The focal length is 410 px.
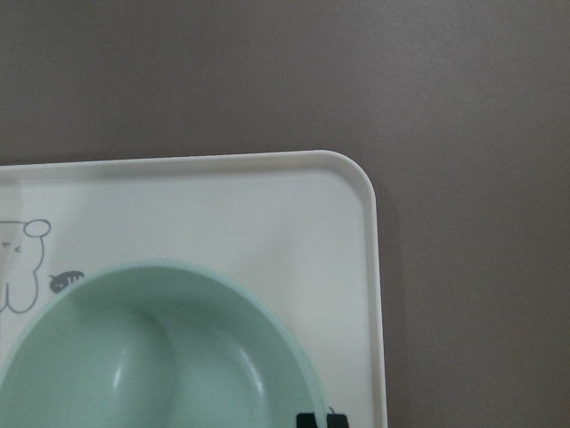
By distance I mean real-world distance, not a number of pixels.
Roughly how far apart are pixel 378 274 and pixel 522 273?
0.091m

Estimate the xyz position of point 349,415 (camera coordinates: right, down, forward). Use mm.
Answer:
(39, 125, 254)

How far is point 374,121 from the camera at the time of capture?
0.892 feet

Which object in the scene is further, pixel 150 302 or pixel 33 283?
pixel 33 283

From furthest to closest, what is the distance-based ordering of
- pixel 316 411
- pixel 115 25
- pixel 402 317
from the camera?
pixel 115 25
pixel 402 317
pixel 316 411

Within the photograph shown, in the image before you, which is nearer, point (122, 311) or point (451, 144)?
point (122, 311)

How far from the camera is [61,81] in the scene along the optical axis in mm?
289

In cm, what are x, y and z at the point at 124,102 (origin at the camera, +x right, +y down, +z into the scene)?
(-11.2, -7.6, 28.5)

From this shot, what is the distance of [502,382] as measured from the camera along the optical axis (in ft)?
0.828

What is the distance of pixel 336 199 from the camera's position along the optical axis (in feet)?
0.877

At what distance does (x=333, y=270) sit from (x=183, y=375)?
0.108 m

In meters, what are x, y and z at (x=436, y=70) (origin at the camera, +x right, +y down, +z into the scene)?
(0.100, -0.094, 0.272)

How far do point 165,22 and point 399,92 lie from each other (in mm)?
169

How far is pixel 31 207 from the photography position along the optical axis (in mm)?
282

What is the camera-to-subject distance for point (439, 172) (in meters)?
0.266

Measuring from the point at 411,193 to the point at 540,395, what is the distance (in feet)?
0.477

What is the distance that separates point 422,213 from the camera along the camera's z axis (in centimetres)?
26.5

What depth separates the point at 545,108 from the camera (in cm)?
26.5

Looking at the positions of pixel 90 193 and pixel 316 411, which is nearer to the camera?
pixel 316 411

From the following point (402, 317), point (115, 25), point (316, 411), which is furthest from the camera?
point (115, 25)

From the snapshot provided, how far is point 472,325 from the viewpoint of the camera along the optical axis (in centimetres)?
25.7

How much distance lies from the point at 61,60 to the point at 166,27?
0.260 ft

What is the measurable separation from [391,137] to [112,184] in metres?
0.189
